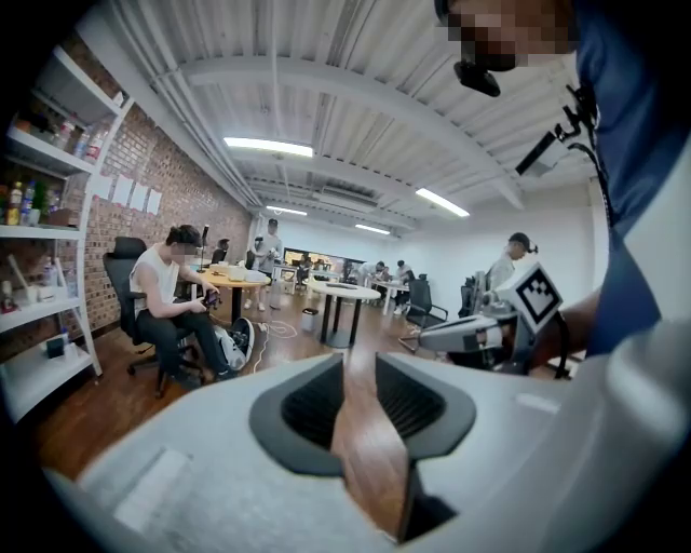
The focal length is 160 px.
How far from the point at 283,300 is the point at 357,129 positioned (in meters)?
3.540

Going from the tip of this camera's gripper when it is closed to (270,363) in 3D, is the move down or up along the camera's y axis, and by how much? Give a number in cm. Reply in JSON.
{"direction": "down", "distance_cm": 76.2}

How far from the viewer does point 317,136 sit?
79.01 inches

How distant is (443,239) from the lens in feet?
13.264

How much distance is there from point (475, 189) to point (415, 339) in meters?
3.149

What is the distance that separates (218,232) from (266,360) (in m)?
3.398

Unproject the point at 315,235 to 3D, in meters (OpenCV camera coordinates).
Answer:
(-1.142, -1.229, 4.787)

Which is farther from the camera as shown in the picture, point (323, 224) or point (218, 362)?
point (323, 224)

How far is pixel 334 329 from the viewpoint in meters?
2.345

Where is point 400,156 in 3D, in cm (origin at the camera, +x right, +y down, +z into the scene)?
(77.8, -202.3, 231.7)

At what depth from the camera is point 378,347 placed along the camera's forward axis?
2066 millimetres

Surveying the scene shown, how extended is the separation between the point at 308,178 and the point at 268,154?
4.142 ft

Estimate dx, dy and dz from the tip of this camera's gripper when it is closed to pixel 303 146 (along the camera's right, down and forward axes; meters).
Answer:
(-0.592, -1.589, 1.467)

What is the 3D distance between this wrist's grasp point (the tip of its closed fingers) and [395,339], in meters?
2.537

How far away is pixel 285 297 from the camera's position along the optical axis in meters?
3.825

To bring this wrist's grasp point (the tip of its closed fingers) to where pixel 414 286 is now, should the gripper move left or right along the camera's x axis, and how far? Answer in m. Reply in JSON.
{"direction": "right", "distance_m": 0.964}

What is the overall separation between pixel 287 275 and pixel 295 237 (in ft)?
3.965

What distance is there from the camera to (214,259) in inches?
78.45

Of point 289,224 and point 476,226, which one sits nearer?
point 476,226

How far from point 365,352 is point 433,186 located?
11.241ft

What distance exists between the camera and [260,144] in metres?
1.500

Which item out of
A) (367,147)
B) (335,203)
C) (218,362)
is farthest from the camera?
(335,203)

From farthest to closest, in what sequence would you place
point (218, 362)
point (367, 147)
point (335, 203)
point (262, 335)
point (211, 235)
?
point (335, 203)
point (211, 235)
point (367, 147)
point (262, 335)
point (218, 362)

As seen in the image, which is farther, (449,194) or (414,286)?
(449,194)

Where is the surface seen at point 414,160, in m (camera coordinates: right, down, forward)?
(1.036, -1.994, 2.356)

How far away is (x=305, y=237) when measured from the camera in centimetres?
472.1

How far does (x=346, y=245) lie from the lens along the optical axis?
16.426 ft
